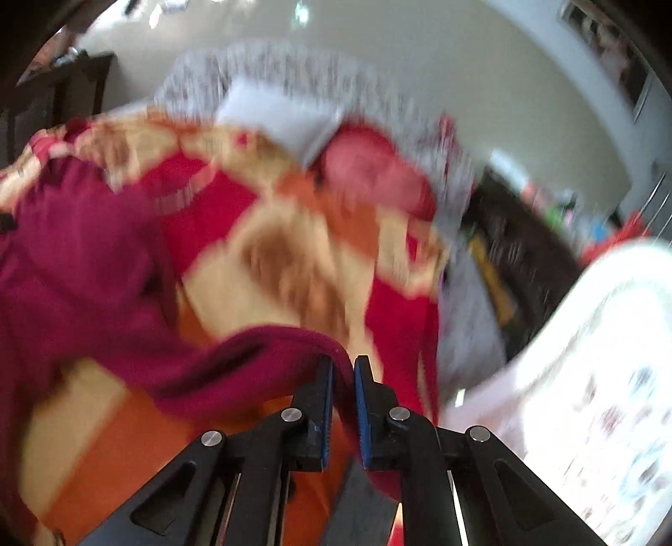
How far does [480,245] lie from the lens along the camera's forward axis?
113.5 cm

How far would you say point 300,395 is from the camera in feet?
0.29

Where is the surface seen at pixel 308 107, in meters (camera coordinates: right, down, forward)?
(-0.093, -0.603, 0.659)

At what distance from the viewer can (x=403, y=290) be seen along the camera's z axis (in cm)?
46.0

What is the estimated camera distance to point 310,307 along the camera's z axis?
356 mm

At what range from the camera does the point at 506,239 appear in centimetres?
82.1

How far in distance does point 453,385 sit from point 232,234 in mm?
472

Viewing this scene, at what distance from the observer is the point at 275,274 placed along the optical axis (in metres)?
0.35

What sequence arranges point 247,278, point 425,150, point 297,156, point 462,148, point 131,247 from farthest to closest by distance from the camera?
1. point 462,148
2. point 425,150
3. point 297,156
4. point 247,278
5. point 131,247

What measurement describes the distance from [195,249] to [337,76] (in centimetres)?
81.3

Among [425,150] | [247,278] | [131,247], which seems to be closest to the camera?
[131,247]

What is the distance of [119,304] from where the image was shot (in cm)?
17.7

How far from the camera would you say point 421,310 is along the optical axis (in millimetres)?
435

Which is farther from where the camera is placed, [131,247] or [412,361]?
[412,361]

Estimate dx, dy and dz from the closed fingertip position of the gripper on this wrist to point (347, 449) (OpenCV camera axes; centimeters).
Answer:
(0.9, 12.0, 10.6)

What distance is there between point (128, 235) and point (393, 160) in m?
0.78

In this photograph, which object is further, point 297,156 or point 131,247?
point 297,156

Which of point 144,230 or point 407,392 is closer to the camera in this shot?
point 144,230

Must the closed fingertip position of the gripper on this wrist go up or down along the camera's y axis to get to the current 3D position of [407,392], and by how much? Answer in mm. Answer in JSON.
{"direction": "down", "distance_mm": 89}

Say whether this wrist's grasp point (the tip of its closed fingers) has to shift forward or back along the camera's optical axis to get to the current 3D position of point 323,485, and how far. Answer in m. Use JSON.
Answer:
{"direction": "forward", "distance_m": 0.067}

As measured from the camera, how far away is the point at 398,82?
818 millimetres

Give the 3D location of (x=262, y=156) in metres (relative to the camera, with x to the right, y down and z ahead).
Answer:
(-0.160, -0.299, 0.477)

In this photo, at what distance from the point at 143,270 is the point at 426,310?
1.387 ft

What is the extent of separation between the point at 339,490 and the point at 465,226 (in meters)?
1.25

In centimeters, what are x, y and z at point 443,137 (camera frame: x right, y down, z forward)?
(40.0, -60.4, 78.3)

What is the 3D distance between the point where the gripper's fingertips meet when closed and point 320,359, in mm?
25

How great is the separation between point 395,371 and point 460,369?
0.22 meters
